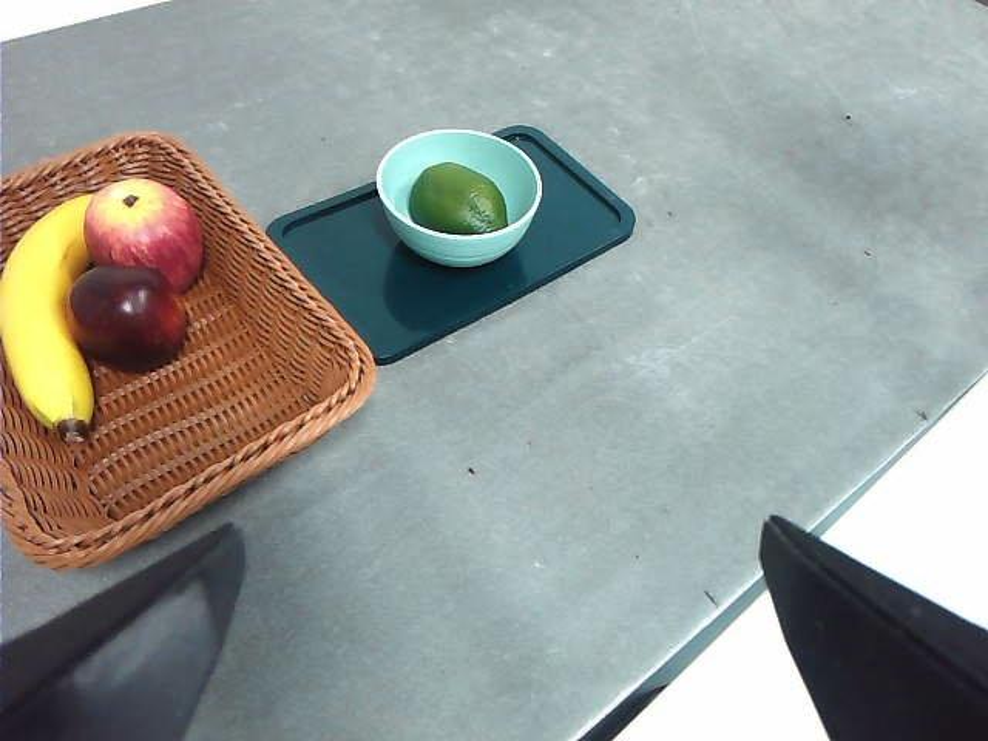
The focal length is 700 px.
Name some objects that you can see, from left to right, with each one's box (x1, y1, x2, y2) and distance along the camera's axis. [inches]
brown wicker basket: [0, 133, 375, 568], 18.1 in
yellow banana: [0, 195, 94, 442], 15.7 in
red apple: [66, 266, 187, 372], 16.1 in
red apple: [83, 178, 204, 292], 17.2 in
dark green tray: [267, 127, 634, 364], 20.2 in
light turquoise bowl: [377, 130, 542, 267], 21.4 in
green avocado: [409, 162, 508, 235], 19.9 in

